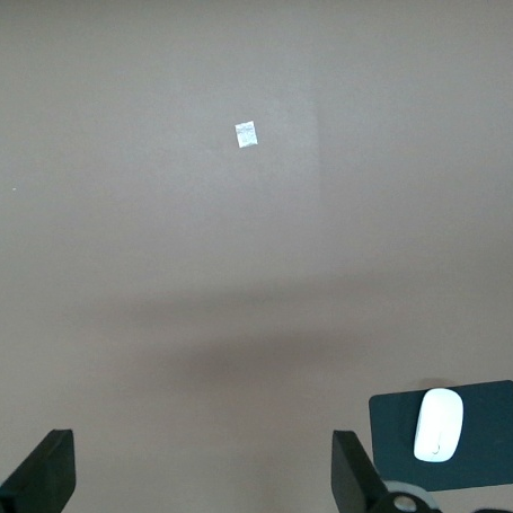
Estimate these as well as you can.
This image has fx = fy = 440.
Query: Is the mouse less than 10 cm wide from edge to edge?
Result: Yep
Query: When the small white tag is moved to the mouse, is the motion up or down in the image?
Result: Down
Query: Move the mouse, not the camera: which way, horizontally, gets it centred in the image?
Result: Left
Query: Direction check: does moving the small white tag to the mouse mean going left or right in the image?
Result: Right
